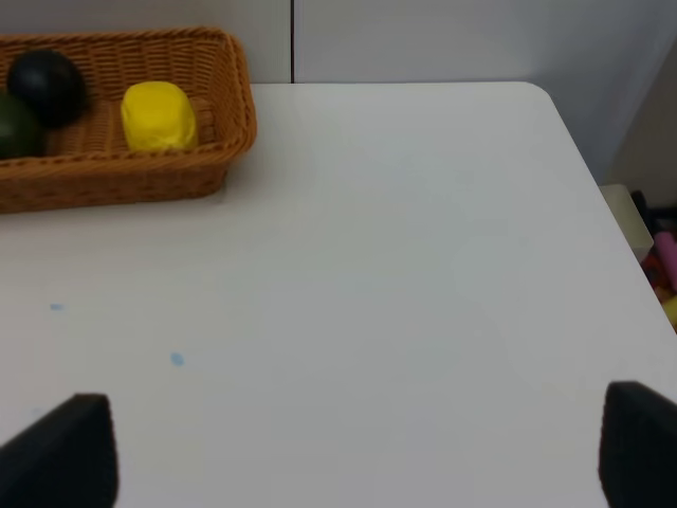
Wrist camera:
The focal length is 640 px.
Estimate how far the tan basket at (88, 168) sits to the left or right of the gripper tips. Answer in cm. left: 18.5
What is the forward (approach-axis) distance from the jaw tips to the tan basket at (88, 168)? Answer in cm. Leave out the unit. 35.9
